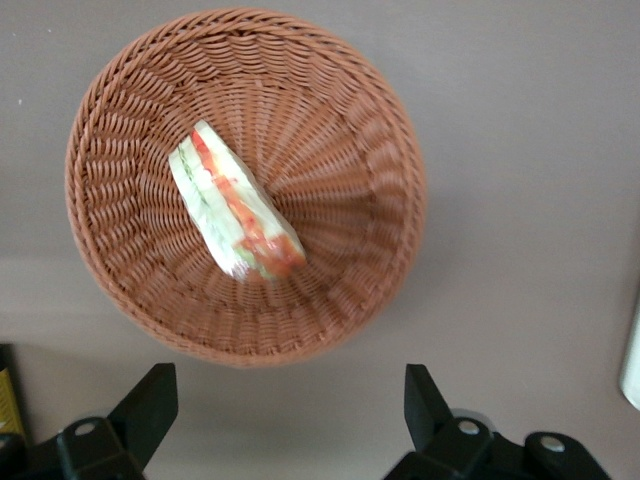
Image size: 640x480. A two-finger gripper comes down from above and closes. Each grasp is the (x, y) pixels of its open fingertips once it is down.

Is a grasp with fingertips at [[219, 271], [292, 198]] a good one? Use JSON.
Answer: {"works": true}

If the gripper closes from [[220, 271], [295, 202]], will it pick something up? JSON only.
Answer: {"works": true}

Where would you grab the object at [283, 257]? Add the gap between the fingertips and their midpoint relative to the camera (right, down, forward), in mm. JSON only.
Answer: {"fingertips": [[200, 264], [289, 182]], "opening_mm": 89, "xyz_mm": [-56, -14, 275]}

